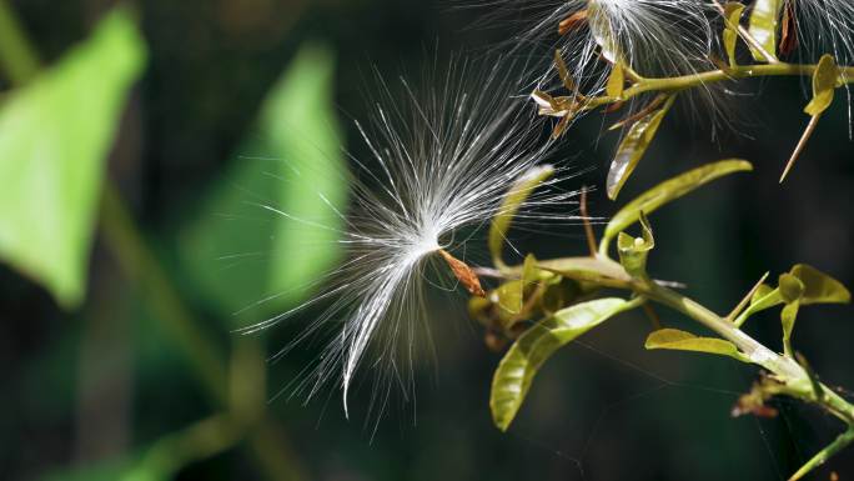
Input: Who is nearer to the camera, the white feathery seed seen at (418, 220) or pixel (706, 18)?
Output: Pixel (706, 18).
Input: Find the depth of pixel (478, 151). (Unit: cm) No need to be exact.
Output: 21 cm.
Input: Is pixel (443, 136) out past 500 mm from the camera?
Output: Nope.
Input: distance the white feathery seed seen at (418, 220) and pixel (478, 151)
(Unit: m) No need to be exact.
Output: 0.02 m.
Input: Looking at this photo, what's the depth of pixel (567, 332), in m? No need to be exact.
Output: 0.19 m.
